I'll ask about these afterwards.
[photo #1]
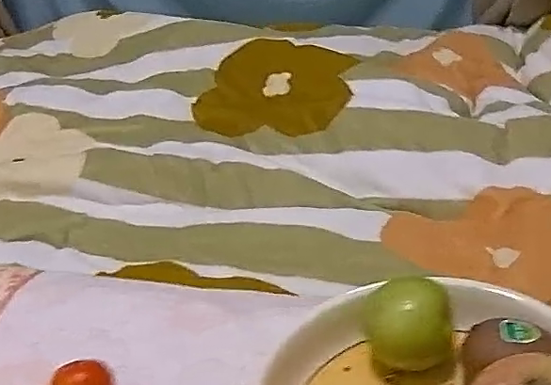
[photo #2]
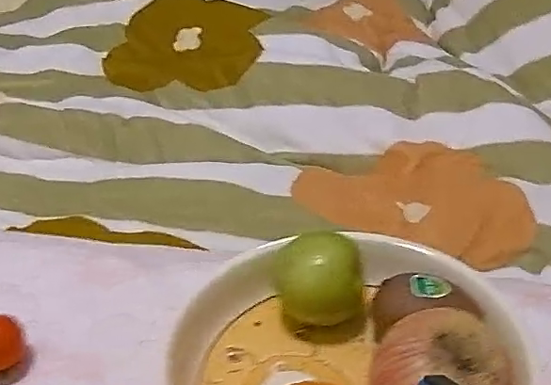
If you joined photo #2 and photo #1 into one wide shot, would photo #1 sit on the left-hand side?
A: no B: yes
B
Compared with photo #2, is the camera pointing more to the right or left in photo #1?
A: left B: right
A
